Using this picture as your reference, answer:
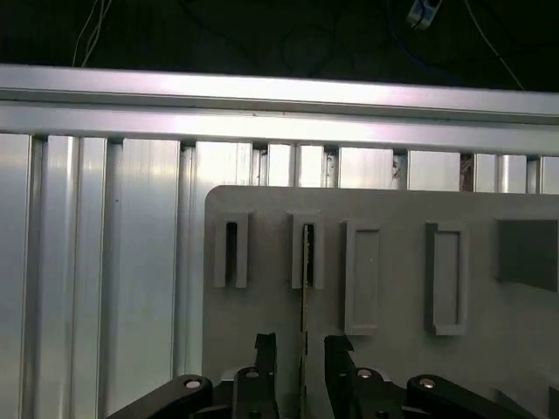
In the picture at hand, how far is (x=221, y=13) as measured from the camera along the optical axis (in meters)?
1.009

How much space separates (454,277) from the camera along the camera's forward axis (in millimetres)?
179

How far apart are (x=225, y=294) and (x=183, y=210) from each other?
0.051m

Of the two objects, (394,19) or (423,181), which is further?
(394,19)

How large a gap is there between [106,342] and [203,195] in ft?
0.316

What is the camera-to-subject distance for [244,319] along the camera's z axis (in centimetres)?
18.3

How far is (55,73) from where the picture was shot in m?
0.186

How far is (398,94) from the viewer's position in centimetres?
19.6

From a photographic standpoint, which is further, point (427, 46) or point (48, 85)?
point (427, 46)

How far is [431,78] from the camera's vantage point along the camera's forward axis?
104.0 cm

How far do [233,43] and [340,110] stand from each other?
942 millimetres

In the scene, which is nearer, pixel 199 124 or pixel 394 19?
pixel 199 124

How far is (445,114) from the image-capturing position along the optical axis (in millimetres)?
198

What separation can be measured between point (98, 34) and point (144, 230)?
3.504 feet

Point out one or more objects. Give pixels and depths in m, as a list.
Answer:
- narrow slotted block (318,252): 0.164 m
- ribbed aluminium counter (87,262): 0.187 m
- grey fixture (262,323): 0.184 m
- ram (303,306): 0.173 m

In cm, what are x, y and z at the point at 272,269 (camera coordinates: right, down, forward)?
(-0.3, 2.9, 18.4)

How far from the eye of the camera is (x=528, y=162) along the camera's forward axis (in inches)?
7.98

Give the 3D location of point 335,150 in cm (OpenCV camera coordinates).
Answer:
(3.3, -3.7, 19.7)
